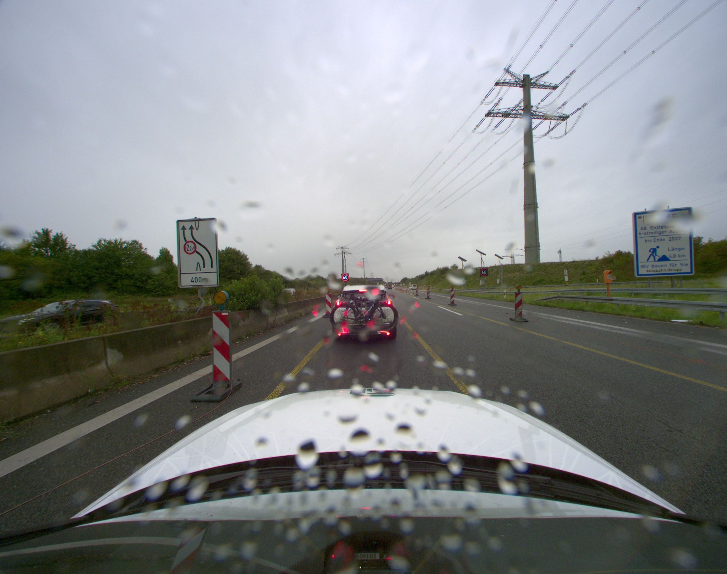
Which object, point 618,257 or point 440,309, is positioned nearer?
point 440,309

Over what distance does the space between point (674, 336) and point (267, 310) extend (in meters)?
12.4

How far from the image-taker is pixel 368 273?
6671 millimetres

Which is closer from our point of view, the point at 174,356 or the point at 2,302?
the point at 174,356

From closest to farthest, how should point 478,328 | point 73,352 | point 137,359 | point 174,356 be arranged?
point 73,352 < point 137,359 < point 174,356 < point 478,328

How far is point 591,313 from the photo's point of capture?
13.3m

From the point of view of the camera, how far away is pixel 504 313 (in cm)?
1369

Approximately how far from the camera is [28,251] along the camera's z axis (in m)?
43.3

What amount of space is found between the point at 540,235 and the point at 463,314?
76.8 meters

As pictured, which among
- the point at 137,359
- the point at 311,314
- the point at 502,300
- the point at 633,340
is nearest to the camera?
the point at 137,359

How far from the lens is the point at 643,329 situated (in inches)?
335

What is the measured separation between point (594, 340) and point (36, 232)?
76.5 metres

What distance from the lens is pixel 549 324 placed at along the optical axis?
32.4 feet

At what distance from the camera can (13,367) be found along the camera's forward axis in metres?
3.25

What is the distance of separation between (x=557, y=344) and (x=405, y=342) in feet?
12.1

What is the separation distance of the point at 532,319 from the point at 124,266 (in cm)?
6269

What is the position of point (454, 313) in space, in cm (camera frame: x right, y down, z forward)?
(462, 147, 1455)

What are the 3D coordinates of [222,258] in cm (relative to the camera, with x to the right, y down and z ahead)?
(-443, -80, 825)

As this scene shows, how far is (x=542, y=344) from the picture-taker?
265 inches

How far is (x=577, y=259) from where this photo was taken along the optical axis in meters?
56.7

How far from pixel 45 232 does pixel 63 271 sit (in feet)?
30.8

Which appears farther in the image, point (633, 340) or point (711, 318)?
point (711, 318)

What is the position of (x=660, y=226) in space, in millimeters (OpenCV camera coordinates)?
(18467, -3672, 17201)
